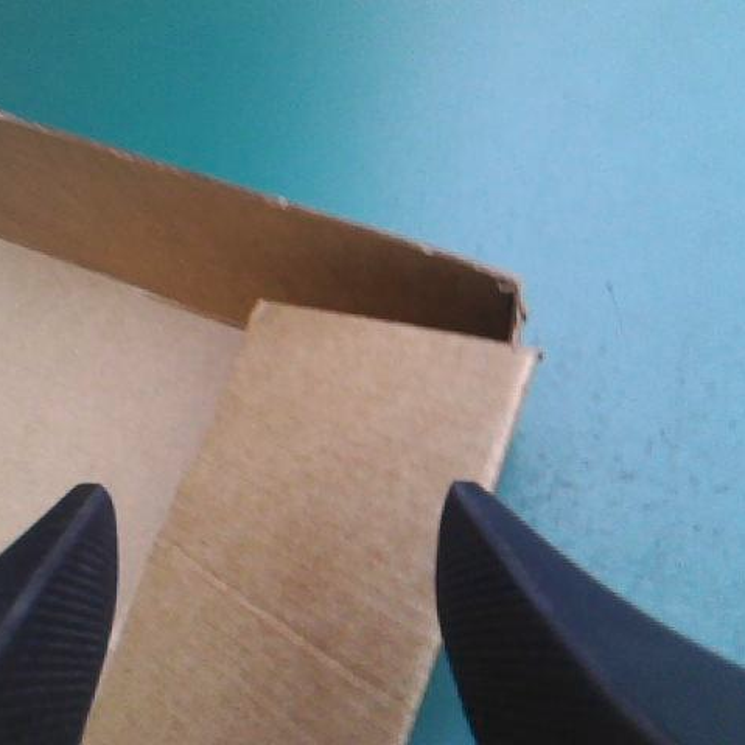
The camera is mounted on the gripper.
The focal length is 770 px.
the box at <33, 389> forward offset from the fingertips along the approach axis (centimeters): 20.7
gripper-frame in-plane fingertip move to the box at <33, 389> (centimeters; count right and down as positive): [-10.4, 7.0]
